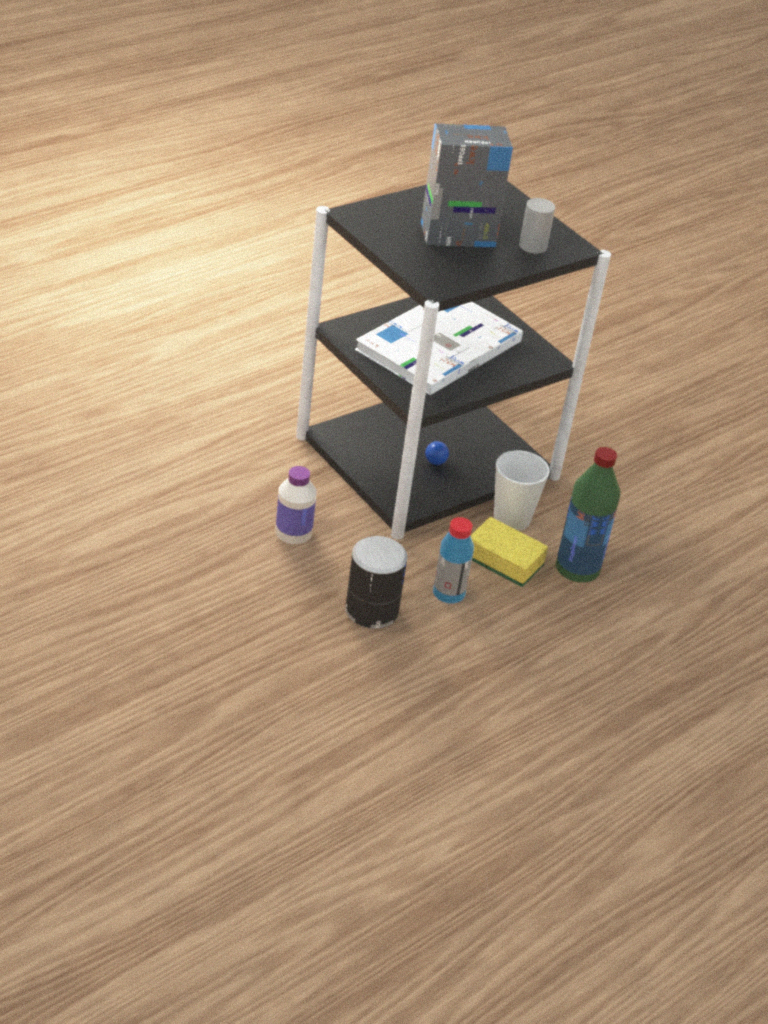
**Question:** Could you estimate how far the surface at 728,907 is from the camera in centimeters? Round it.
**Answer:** ~189 centimetres.

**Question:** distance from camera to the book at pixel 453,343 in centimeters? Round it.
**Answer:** ~233 centimetres.

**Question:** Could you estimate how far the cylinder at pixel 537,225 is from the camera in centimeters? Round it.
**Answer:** ~218 centimetres.

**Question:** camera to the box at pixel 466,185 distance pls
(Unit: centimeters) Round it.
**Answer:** ~214 centimetres.

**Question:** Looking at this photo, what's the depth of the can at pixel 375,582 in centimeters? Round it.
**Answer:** ~212 centimetres.

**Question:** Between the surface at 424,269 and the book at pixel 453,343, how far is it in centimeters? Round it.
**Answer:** ~21 centimetres.

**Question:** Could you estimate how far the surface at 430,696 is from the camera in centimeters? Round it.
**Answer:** ~210 centimetres.

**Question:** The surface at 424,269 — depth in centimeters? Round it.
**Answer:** ~214 centimetres.

